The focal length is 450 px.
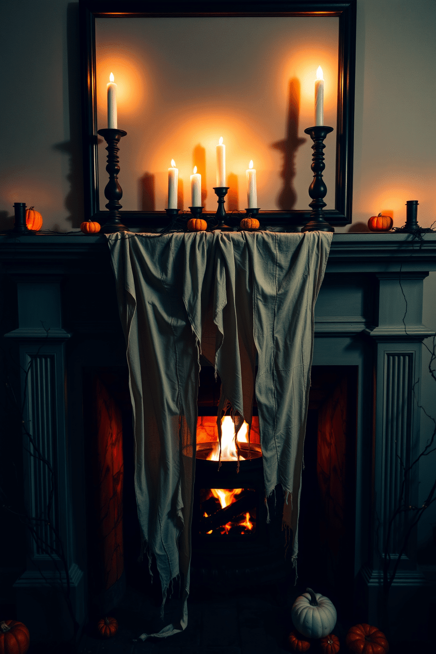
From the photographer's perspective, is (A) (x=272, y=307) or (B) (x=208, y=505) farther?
(B) (x=208, y=505)

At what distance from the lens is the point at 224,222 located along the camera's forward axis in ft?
5.67

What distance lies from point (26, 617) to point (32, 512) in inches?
15.6

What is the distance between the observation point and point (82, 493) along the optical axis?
171 cm

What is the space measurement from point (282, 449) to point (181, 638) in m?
0.80

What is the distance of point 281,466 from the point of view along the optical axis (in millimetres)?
1567

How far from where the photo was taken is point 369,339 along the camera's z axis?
165 centimetres

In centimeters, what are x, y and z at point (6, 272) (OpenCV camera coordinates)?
(-76, -19, 160)

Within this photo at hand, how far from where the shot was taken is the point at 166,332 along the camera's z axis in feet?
5.04

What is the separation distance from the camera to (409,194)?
1.76 m

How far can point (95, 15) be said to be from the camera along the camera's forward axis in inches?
65.8

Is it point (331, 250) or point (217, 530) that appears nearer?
point (331, 250)

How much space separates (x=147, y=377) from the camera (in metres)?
1.58

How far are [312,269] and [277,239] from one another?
156 millimetres

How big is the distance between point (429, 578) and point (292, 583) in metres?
0.56

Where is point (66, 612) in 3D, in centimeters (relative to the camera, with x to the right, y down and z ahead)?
(-56, 105, 166)

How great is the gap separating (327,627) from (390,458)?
0.63m

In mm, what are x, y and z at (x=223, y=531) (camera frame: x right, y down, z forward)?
(21, 846, 1857)

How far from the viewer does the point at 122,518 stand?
189 cm

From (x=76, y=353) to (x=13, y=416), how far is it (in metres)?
0.41
